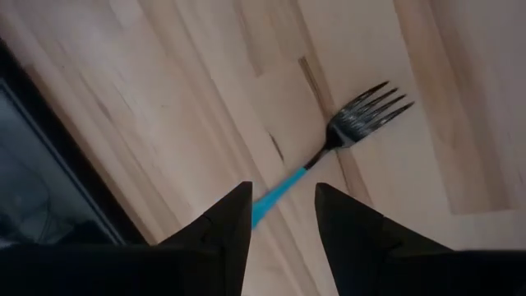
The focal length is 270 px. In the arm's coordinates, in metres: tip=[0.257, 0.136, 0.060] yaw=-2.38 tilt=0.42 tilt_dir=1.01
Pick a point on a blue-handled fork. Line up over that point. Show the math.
Blue-handled fork: pixel (353, 123)
Going straight down, the gripper lands at: (325, 136)
Offset right in the picture ≈ 0.016 m
Offset up in the picture ≈ 0.011 m
Picture right, in the arm's axes = (cos(yaw), sin(yaw)) = (cos(-2.38), sin(-2.38)) = (-0.724, -0.690)
Picture up, in the arm's axes = (-sin(yaw), cos(yaw)) = (0.690, -0.724)
Move = offset right × picture right + offset up × picture up = 0.016 × (-0.724, -0.690) + 0.011 × (0.690, -0.724) = (-0.004, -0.019) m
Goal = tip + move = (0.257, 0.136) + (-0.004, -0.019) = (0.253, 0.117) m
Length of the move = √((-0.004)² + (-0.019)²) = 0.019 m
Lined up already (within 0.02 m)? 0.019 < 0.02, so yes
